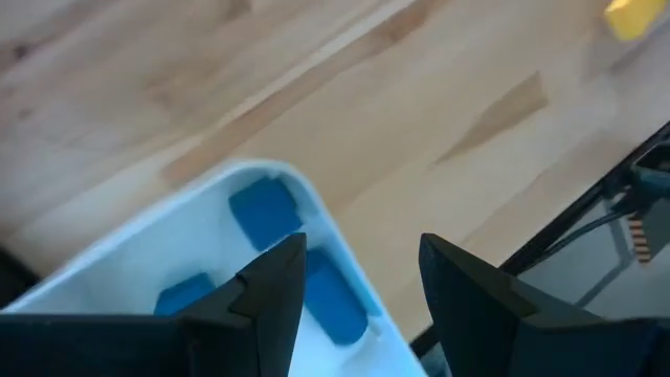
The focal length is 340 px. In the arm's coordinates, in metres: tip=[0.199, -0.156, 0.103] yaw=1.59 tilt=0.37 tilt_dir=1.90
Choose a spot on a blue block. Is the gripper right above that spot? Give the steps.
Blue block: pixel (264, 203)
Going straight down, the gripper lands at: (290, 181)
Offset right in the image ≈ -0.020 m
Offset up in the image ≈ -0.007 m
Image right, in the arm's axes = (cos(yaw), sin(yaw)) = (cos(1.59), sin(1.59)) = (-0.019, 1.000)
Image up, in the arm's axes = (-sin(yaw), cos(yaw)) = (-1.000, -0.019)
Move = offset right * image right + offset up * image up = -0.020 * (-0.019, 1.000) + (-0.007) * (-1.000, -0.019) = (0.007, -0.020) m
Target = tip + move = (0.199, -0.156) + (0.007, -0.020) = (0.206, -0.176) m
Length of the move = sqrt(0.007^2 + (-0.020)^2) = 0.021 m
Lined up (within 0.02 m)? 0.021 >= 0.02, so no
